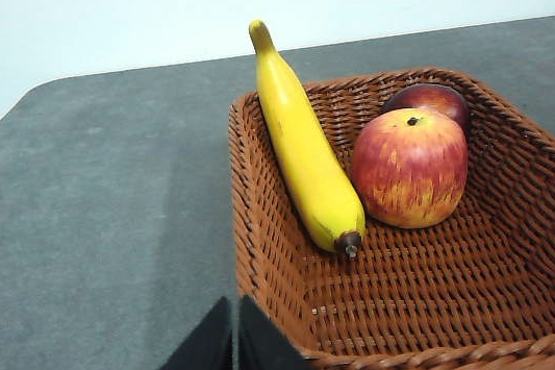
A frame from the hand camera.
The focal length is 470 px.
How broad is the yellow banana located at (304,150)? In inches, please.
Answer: 1.5in
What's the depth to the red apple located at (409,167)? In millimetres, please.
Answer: 277mm
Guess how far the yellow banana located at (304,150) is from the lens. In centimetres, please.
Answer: 32.2cm
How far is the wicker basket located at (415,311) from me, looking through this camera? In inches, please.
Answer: 10.1in
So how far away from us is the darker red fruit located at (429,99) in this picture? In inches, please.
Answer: 12.9in
